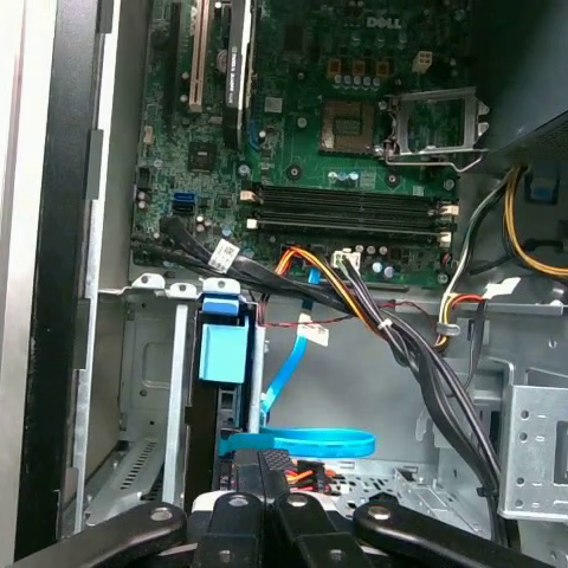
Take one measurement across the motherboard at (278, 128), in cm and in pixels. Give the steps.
Real span ≈ 24.5 cm
Endpoints: (143, 116), (473, 147)
Span in the image = sqrt((473 - 143)^2 + (147 - 116)^2) = 331 px
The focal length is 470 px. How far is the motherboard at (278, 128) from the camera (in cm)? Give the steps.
Depth = focal length * real span / span in the image = 470 * 24.5 / 331 = 34.8 cm
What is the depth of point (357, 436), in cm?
22.7
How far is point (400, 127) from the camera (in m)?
0.351
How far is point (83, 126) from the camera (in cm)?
20.5
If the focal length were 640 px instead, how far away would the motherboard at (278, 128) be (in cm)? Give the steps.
Depth = focal length * real span / span in the image = 640 * 24.5 / 331 = 47.4 cm
